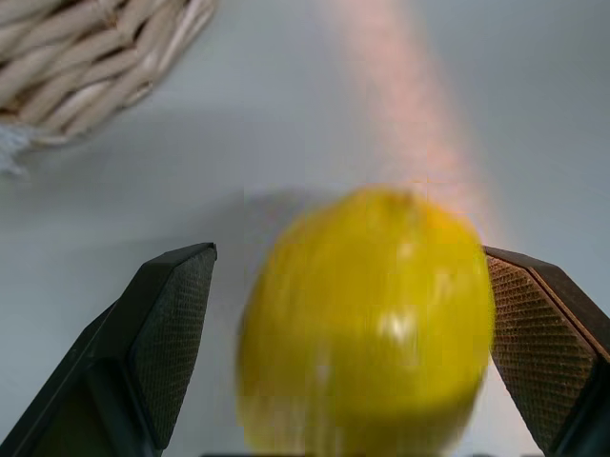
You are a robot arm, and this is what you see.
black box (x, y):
not found
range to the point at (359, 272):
66 millimeters
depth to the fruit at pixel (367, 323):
64 millimeters
